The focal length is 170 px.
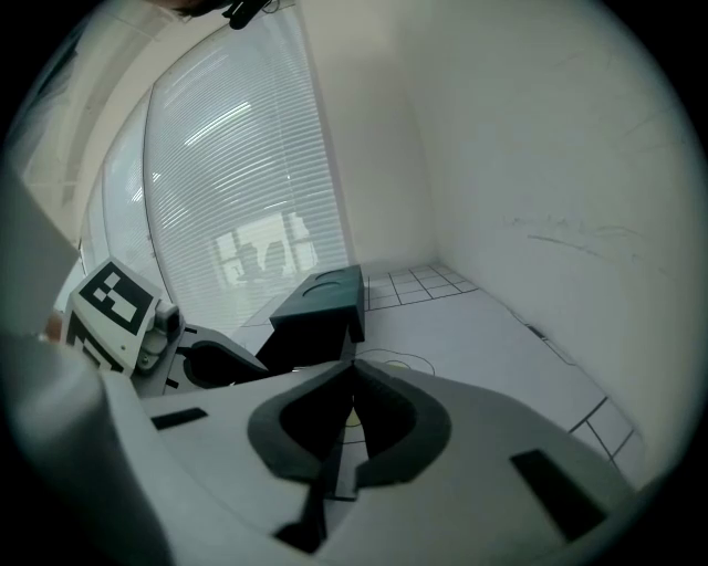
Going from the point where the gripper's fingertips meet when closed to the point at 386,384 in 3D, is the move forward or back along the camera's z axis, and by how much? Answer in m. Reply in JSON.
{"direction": "back", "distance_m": 0.033}

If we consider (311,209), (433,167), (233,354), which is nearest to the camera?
(233,354)

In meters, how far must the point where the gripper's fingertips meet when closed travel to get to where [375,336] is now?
0.161

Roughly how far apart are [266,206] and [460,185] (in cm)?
58.1

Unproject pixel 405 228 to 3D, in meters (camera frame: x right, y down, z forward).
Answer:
(0.155, -0.164, 0.485)

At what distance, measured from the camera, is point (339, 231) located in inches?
20.87

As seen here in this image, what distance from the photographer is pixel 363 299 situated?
0.359 meters

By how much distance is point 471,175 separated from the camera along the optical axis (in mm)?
246

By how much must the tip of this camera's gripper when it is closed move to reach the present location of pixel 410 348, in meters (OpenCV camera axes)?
(0.085, 0.040, 0.109)

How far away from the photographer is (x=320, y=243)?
547 mm

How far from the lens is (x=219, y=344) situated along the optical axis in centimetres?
14.5

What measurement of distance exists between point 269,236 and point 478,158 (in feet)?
2.031

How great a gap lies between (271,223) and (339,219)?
9.61 inches

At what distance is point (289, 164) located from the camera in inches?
18.34

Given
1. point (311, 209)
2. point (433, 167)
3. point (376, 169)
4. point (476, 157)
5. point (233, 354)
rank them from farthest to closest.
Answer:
point (311, 209), point (376, 169), point (433, 167), point (476, 157), point (233, 354)

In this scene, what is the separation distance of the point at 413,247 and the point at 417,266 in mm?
65

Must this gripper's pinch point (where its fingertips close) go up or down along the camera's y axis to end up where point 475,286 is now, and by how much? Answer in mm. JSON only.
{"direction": "up", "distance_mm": 42}

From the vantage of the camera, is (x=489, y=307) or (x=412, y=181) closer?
(x=489, y=307)

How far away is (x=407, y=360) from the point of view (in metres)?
0.197

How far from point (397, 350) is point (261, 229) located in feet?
1.906

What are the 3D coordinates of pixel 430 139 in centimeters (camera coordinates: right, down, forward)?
(20.1, -37.6, 34.0)

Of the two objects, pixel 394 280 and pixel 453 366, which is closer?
pixel 453 366

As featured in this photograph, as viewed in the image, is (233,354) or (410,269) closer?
(233,354)

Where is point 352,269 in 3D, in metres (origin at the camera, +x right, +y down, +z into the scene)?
(-0.006, -0.033, 0.424)

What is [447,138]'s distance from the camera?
0.893ft

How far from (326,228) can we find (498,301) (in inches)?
19.60

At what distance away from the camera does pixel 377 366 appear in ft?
0.308
